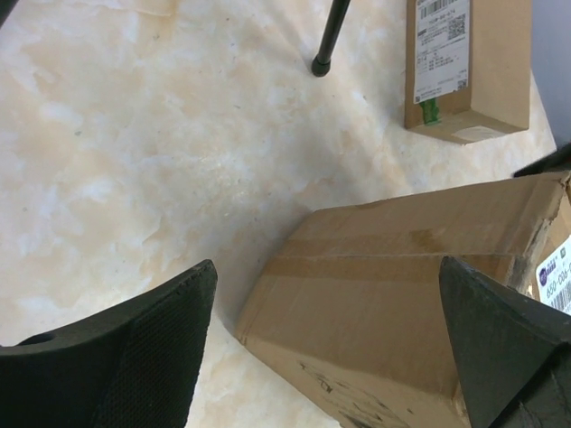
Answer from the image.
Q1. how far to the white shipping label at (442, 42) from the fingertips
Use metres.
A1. 0.381 metres

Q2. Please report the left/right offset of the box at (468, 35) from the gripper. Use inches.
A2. 5.7 inches right

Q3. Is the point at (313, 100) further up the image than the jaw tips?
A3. yes

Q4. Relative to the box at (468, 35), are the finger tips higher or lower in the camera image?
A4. lower

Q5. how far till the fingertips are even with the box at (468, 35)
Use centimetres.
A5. 32.9 centimetres

